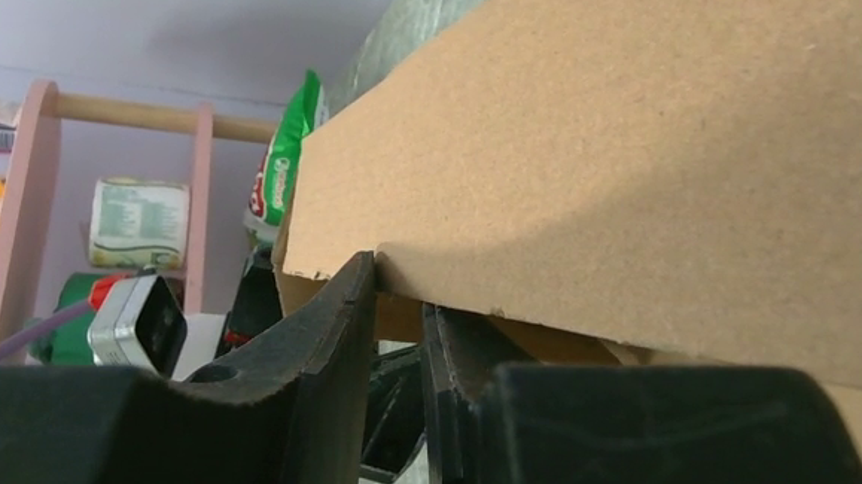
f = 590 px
1. lateral offset of the cardboard at [633, 154] from the gripper fingers? [centimeters] No need to be exact.
4 centimeters right or so.
2. Give me the depth of the cardboard at [633, 154]. [centimeters] No need to be exact.
Roughly 9 centimeters.
